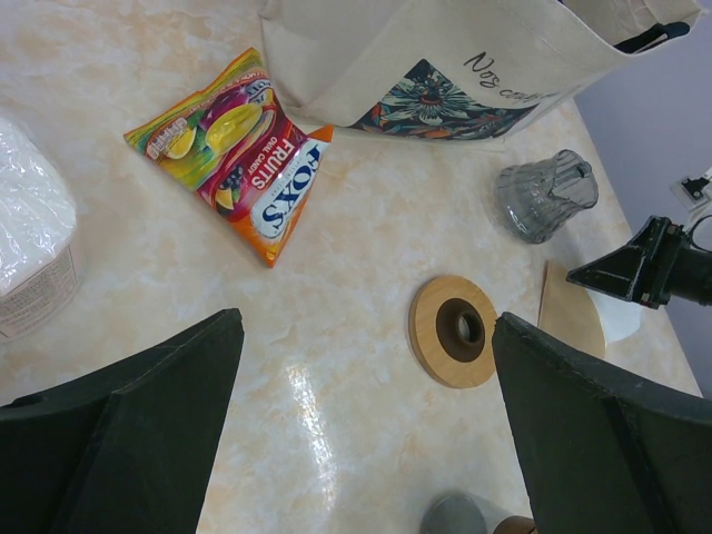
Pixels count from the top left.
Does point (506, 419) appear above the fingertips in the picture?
nope
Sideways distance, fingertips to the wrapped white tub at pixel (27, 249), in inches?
6.4 inches to the left
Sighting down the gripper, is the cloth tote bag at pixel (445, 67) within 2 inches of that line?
nope
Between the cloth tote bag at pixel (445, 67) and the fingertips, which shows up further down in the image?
the fingertips
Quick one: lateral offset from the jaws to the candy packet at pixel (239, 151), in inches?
3.9 inches to the left
